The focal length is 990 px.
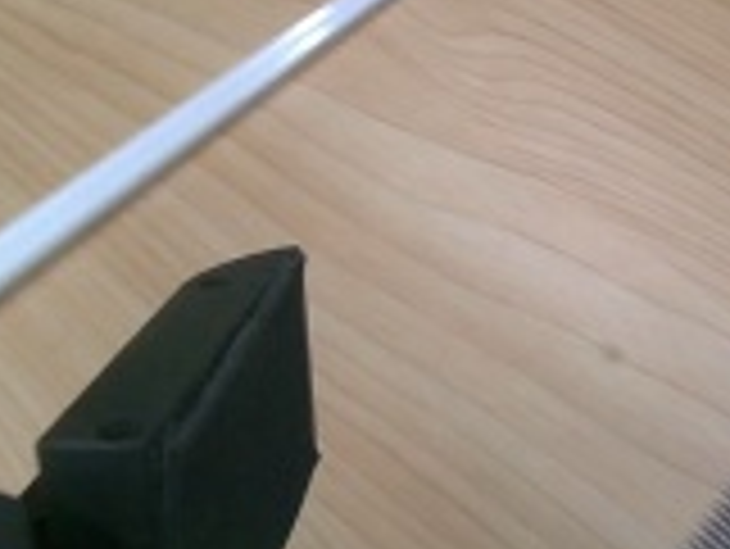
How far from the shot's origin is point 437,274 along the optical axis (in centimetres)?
21.4

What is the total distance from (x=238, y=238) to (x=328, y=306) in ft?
0.09

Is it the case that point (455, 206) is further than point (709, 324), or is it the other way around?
point (455, 206)

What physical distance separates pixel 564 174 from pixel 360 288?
54mm

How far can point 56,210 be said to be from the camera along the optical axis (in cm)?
23.3

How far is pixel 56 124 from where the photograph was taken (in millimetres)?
247

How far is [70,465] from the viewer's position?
7.0 centimetres

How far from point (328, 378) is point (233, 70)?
88mm

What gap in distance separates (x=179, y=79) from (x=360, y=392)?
96 mm

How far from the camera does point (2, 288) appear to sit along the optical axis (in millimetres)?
225

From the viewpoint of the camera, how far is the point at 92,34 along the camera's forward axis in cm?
26.0

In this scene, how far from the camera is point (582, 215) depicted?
0.22m

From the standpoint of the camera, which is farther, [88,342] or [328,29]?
[328,29]

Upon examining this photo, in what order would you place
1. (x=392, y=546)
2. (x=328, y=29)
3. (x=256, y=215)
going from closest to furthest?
1. (x=392, y=546)
2. (x=256, y=215)
3. (x=328, y=29)

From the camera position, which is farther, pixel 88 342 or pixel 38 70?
pixel 38 70

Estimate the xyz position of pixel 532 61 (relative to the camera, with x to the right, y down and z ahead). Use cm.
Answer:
(4.2, -5.3, 24.1)

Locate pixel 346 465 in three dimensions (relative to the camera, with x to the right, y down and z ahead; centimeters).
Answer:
(-0.3, 3.7, 19.5)

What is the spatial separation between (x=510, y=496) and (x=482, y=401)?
20 mm

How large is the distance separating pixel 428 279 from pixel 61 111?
3.95 inches

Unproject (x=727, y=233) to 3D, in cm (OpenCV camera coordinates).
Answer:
(8.1, -0.9, 21.0)

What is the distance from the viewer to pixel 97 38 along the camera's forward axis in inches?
10.22

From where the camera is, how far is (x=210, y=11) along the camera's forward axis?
0.855 ft

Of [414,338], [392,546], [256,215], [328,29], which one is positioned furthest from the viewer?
[328,29]
